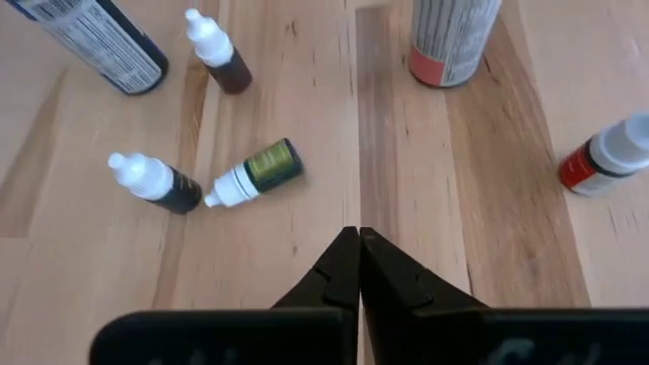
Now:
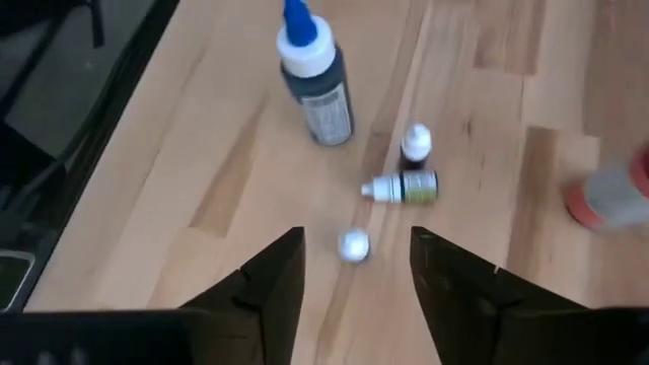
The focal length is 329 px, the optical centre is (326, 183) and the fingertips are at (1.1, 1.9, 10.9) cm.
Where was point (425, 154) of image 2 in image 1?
[226, 55]
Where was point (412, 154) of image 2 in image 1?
[206, 56]
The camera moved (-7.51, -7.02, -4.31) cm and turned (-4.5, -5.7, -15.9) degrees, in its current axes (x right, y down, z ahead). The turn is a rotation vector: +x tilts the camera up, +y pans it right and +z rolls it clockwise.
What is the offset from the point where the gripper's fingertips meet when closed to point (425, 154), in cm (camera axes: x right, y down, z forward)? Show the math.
Same point in image 1: (226, 55)
Lens distortion: small
Corrected for the turn = (226, 55) rotated by (4.5, 5.7, 15.9) degrees = (300, 9)
Shift in y = 9 − 154 = -145 px
Pixels from centre = 9 − 183 = -174 px
Depth = (focal length × move down − pixels from centre × move ahead) / shift = (329 × (-7.02) − (-174) × (-4.31)) / (-145) = (-2309.58 − 749.94) / (-145) = -3059.52 / (-145) = 21.1 cm
Right of the camera = (x − centre x) × depth / focal length = (425 − 326) × 21.1 / 329 = 6.3 cm
Down from the camera = (y − centre y) × depth / focal length = (154 − 183) × 21.1 / 329 = -1.9 cm
Offset = (right, down, depth) − fingertips = (6.3, -1.9, 21.1) − (1.1, 1.9, 10.9) = (5.2, -3.8, 10.2) cm
Between the fingers? no
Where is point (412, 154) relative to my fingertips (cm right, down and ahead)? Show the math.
Same point in image 1: (206, 56)
Lens distortion: small
Corrected for the turn = (206, 56) rotated by (4.5, 5.7, 15.9) degrees = (281, 5)
Shift in y = 5 − 154 = -149 px
Pixels from centre = 5 − 183 = -178 px
Depth = (focal length × move down − pixels from centre × move ahead) / shift = (329 × (-7.02) − (-178) × (-4.31)) / (-149) = (-2309.58 − 767.18) / (-149) = -3076.76 / (-149) = 20.6 cm
Right of the camera = (x − centre x) × depth / focal length = (412 − 326) × 20.6 / 329 = 5.4 cm
Down from the camera = (y − centre y) × depth / focal length = (154 − 183) × 20.6 / 329 = -1.8 cm
Offset = (right, down, depth) − fingertips = (5.4, -1.8, 20.6) − (1.1, 1.9, 10.9) = (4.3, -3.7, 9.7) cm
Between the fingers? no
